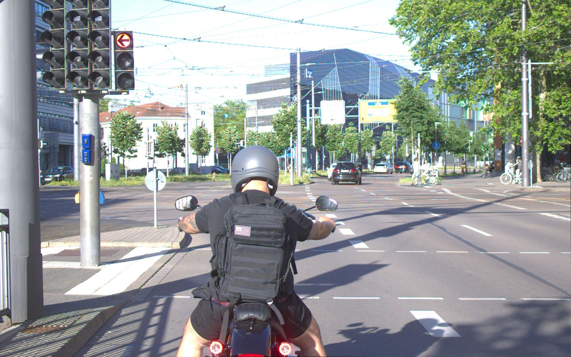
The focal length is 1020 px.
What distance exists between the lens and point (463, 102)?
67984 mm

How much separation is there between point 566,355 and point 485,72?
61.2 metres

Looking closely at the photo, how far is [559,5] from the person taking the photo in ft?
204

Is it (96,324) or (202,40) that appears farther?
(202,40)

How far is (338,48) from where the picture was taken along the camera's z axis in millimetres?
36488

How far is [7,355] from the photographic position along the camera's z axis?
7.31m

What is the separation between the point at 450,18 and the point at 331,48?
30930mm

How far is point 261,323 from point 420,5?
61715 millimetres

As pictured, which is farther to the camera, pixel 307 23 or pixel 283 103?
pixel 283 103

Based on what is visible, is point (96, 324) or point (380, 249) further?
point (380, 249)

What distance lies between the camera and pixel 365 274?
1365 centimetres

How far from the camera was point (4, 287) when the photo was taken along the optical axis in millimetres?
8273

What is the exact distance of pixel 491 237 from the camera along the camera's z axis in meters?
20.3

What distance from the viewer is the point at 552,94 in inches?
2589

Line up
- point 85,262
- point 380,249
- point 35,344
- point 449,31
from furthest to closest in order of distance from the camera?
1. point 449,31
2. point 380,249
3. point 85,262
4. point 35,344

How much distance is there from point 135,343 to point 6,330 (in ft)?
3.47

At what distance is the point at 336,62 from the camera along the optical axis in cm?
4336

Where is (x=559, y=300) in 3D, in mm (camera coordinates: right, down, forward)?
(3080, 1392, 11365)

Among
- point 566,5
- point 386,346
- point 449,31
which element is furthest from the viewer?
point 449,31

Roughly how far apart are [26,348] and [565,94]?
5949 centimetres

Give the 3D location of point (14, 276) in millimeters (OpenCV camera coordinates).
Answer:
(-2228, 838, 8444)

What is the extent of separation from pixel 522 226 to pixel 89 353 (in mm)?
17001

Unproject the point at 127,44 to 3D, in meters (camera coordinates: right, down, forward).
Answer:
(-2.11, -1.75, 13.78)
